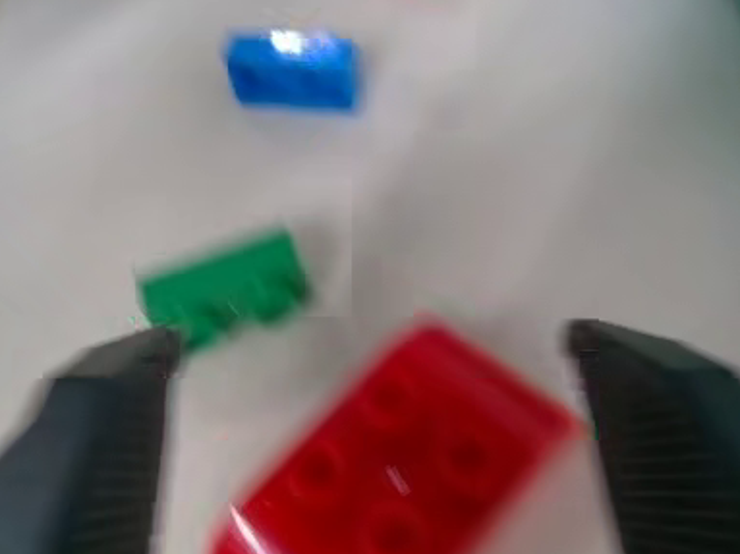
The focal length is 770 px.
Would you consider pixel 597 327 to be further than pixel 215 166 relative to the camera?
No

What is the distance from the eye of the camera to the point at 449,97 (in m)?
0.194

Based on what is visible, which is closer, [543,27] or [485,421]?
[485,421]

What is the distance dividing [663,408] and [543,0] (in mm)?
157

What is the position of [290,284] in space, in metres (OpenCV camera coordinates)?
(-0.016, 0.001, 0.152)

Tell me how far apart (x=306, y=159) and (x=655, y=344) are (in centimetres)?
11.5

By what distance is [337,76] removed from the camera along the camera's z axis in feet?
0.598

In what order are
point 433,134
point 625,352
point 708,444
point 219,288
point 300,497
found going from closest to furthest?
1. point 708,444
2. point 625,352
3. point 300,497
4. point 219,288
5. point 433,134

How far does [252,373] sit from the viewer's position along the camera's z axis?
15.6 cm

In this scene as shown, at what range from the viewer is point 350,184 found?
0.183 meters

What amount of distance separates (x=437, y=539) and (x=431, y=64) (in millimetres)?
129

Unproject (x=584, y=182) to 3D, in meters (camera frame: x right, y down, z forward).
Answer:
(0.048, -0.021, 0.173)

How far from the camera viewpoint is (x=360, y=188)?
0.181m

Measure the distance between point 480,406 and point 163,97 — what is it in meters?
0.130

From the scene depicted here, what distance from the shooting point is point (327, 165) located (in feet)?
0.612

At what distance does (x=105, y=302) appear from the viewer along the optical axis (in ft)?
0.560

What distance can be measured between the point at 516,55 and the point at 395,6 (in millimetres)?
40

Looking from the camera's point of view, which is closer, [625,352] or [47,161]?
[625,352]

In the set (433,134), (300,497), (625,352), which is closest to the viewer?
(625,352)

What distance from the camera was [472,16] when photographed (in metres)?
0.209

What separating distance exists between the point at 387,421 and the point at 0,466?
6.8 centimetres

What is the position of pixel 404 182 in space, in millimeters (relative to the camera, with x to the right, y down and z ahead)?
(8, -22, 181)

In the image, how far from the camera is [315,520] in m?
0.116
